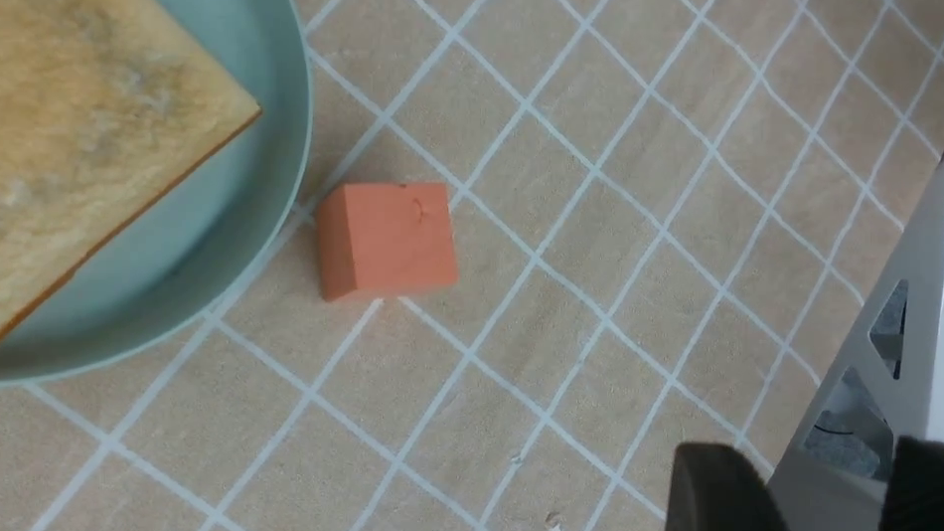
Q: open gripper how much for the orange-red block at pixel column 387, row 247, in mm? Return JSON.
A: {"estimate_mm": 45}
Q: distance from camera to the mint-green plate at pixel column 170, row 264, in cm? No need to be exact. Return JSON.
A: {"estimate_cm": 29}
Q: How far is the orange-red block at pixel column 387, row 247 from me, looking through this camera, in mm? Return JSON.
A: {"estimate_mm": 289}
